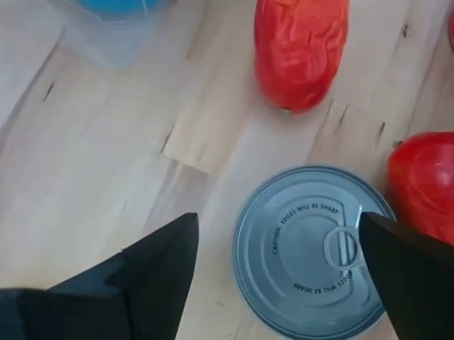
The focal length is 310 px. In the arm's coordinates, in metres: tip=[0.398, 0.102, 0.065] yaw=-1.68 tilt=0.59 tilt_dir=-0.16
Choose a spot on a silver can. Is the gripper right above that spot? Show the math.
Silver can: at (315, 247)
Spot straight below the gripper: (272, 232)
Offset right in the image ≈ 0.021 m
Offset up in the image ≈ -0.008 m
Image right, in the arm's axes = (cos(yaw), sin(yaw)) = (cos(-1.68), sin(-1.68)) = (-0.109, -0.994)
Image up, in the arm's axes = (-sin(yaw), cos(yaw)) = (0.994, -0.109)
Move = offset right × image right + offset up × image up = 0.021 × (-0.109, -0.994) + (-0.008) × (0.994, -0.109) = (-0.010, -0.020) m
New position = tip + move = (0.398, 0.102) + (-0.010, -0.020) = (0.388, 0.082) m
Length of the move = √((-0.010)² + (-0.020)²) = 0.022 m
Lined up (within 0.02 m)? 0.022 ≥ 0.02, so no
